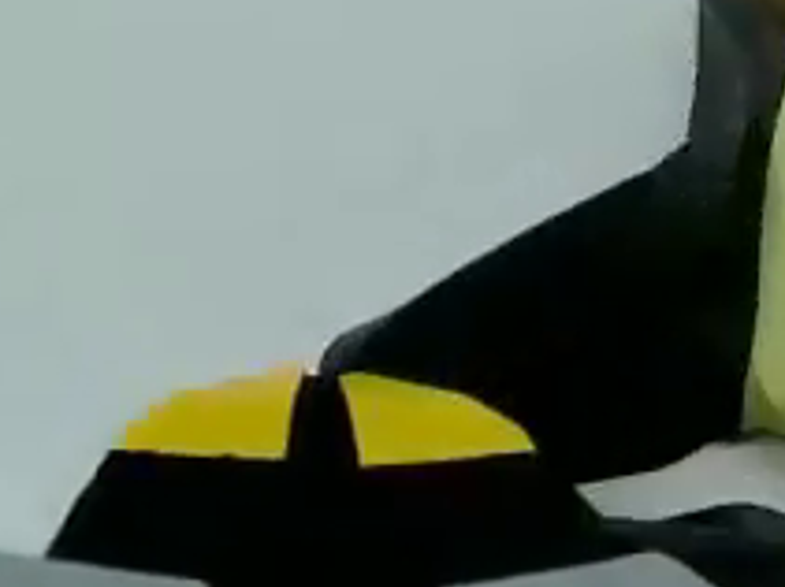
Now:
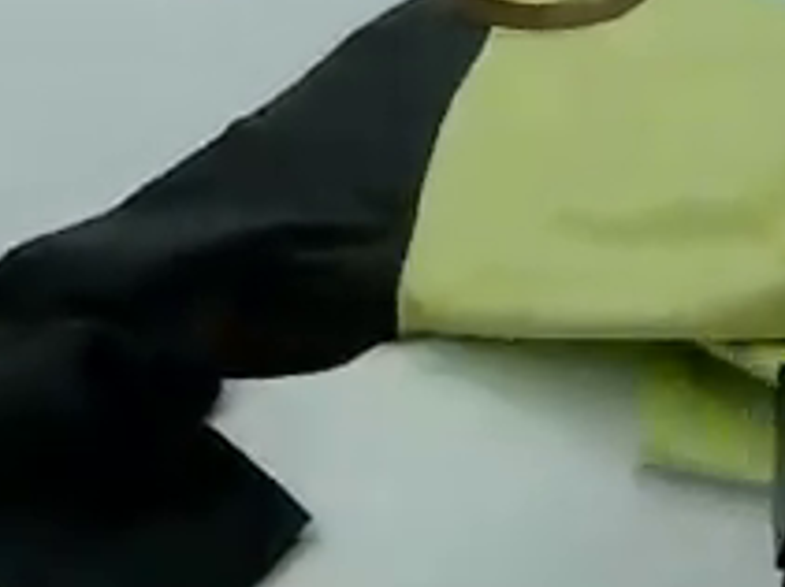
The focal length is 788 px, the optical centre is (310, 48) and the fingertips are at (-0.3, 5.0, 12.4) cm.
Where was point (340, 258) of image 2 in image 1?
[681, 318]
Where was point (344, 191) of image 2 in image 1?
[679, 236]
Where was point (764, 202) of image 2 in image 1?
out of view
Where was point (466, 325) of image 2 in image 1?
out of view
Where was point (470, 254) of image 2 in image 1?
out of view
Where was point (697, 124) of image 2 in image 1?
out of view
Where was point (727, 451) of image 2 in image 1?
out of view
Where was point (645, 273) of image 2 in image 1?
out of view
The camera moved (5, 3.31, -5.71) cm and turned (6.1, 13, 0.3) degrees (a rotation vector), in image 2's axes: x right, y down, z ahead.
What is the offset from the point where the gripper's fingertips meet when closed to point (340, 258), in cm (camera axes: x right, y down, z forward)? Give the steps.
In image 1: (681, 318)
Lens distortion: too large to triangulate
Depth by eye ≈ 26.9 cm
Right of the camera ≈ 1.1 cm
Down from the camera ≈ 7.4 cm
From the fingertips = (right, down, depth) − fingertips = (1.1, 7.4, 26.9) − (-0.3, 5.0, 12.4) = (1.4, 2.4, 14.5) cm
Would closing now pinch that exact spot? no
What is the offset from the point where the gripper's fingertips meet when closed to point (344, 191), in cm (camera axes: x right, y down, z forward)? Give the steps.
In image 1: (679, 236)
Lens distortion: too large to triangulate
Depth by eye ≈ 30.8 cm
Right of the camera = (x − centre x) × depth ÷ focal length = (344 − 310) × 30.8 ÷ 788 = 1.3 cm
Down from the camera = (y − centre y) × depth ÷ focal length = (191 − 48) × 30.8 ÷ 788 = 5.6 cm
From the fingertips = (right, down, depth) − fingertips = (1.3, 5.6, 30.8) − (-0.3, 5.0, 12.4) = (1.6, 0.6, 18.4) cm
Would closing now pinch that exact spot? no
